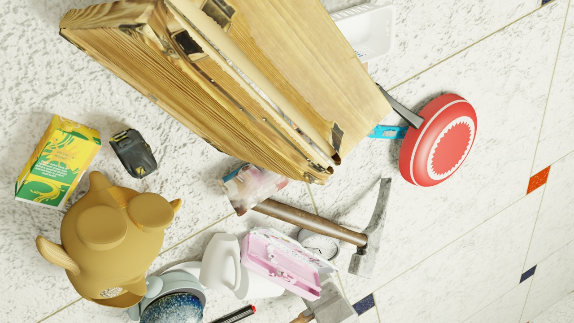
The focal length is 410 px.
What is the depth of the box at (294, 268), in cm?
82.3
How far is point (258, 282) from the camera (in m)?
0.84
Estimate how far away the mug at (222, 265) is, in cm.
75.8
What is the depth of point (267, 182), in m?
0.67
